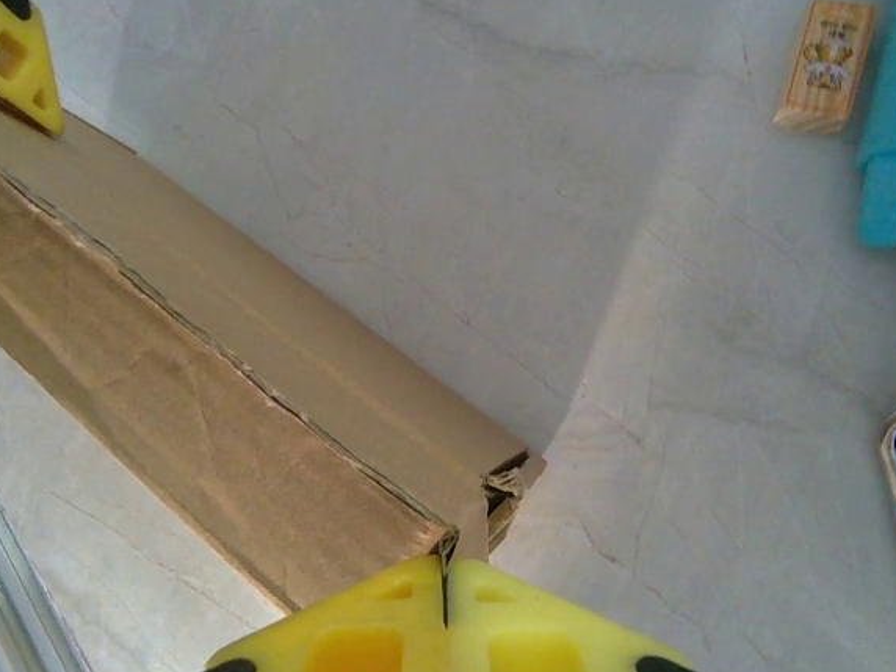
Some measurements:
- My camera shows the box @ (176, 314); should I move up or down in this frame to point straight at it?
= up
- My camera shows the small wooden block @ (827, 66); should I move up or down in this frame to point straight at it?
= up
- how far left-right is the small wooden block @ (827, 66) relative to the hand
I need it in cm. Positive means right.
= 18.0
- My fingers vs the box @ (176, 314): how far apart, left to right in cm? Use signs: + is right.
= -6.2
